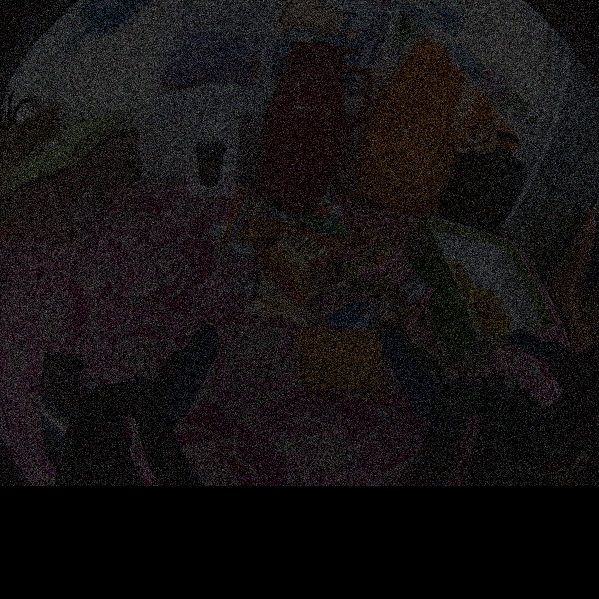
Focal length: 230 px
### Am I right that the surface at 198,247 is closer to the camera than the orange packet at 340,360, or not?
nope

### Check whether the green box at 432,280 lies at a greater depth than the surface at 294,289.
yep

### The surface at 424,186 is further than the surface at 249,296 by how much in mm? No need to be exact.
Looks like 165 millimeters.

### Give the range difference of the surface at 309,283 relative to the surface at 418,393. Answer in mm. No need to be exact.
172 millimeters more distance.

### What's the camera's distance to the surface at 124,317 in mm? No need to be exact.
Maybe 196 millimeters.

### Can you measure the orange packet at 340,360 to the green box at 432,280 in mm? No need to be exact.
184 millimeters

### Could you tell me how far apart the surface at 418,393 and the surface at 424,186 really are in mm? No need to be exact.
They're about 441 millimeters apart.

